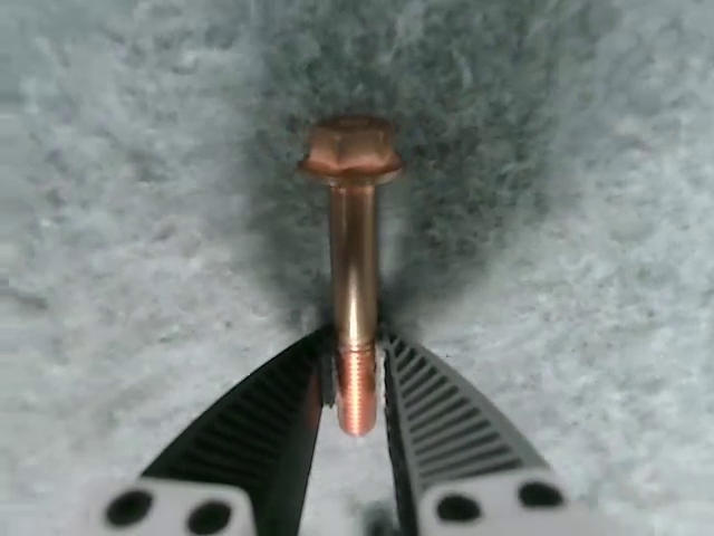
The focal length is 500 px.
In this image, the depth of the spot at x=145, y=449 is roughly 0.13 metres.
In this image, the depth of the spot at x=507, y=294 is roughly 0.12 metres.
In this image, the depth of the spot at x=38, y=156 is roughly 0.10 metres.
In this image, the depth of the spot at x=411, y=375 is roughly 0.11 metres.
